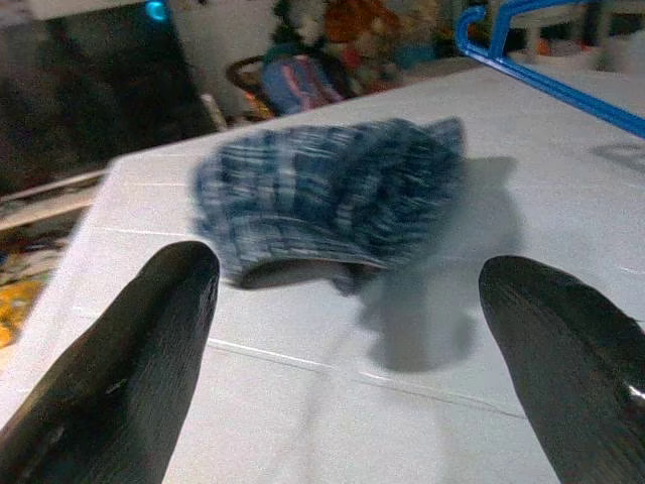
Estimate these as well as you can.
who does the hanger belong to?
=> can't tell from the photo
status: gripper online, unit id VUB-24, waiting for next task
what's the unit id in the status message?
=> VUB-24
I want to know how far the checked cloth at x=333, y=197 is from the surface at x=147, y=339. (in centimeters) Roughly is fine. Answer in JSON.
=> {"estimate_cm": 16}
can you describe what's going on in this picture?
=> a crumpled blue and white checked cloth sits on a white surface, with two dark gripper fingers in the foreground. part of a blue plastic hanger shows at the top right. the background is blurry, with a dark screen-like panel on the left and a pile of colourful stuff further back.
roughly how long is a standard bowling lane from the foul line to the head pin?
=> it's about 18.3 metres, or 60 feet.
